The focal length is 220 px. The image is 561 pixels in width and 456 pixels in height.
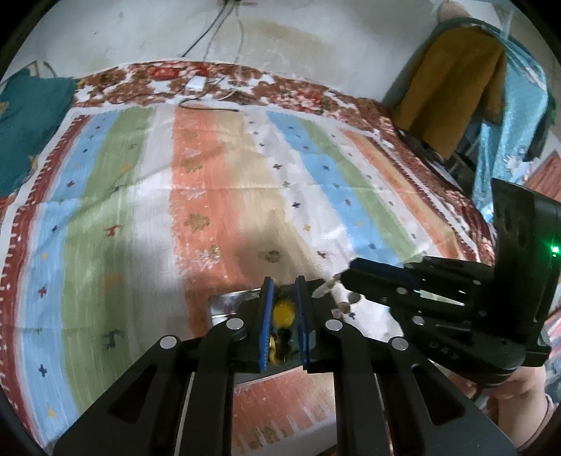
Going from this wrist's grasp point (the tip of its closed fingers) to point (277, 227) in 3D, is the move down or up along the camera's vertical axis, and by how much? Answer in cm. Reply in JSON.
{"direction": "up", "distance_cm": 4.2}

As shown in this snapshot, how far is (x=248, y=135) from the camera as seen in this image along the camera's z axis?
0.541 metres

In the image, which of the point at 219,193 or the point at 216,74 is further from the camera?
the point at 216,74

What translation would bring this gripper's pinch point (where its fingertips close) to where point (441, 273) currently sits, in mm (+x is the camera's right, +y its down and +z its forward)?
(126, -1, 7)

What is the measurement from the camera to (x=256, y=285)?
0.288m

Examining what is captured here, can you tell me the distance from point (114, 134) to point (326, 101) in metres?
0.936

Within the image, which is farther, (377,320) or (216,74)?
(216,74)

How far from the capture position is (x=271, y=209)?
391 mm

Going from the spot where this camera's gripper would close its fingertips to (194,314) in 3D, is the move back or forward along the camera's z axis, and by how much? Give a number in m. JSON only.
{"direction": "forward", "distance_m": 0.101}

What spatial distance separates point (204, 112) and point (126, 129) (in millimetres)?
240

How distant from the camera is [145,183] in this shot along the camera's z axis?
0.312 meters

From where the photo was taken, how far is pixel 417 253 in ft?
1.549

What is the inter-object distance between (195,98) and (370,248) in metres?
0.719

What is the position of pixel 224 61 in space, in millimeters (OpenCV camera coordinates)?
(-274, -781, 735)

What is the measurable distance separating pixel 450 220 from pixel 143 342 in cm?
98.0

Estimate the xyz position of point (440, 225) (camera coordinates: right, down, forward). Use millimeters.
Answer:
(557, -22, 620)

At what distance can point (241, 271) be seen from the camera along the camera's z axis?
11.56 inches

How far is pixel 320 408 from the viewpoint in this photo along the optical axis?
191 millimetres

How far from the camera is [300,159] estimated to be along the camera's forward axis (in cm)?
52.7

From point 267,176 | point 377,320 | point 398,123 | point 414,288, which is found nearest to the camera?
point 414,288

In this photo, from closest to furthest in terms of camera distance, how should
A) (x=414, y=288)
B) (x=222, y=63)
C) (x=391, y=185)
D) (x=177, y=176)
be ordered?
(x=414, y=288) < (x=177, y=176) < (x=391, y=185) < (x=222, y=63)

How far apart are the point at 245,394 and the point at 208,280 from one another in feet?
0.502

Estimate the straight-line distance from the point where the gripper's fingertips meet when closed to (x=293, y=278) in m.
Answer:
0.189

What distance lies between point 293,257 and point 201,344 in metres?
0.277

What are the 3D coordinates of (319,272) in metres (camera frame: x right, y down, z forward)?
(0.057, 0.065, 0.336)

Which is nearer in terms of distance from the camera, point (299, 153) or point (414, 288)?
point (414, 288)

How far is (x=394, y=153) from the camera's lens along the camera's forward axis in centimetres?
94.2
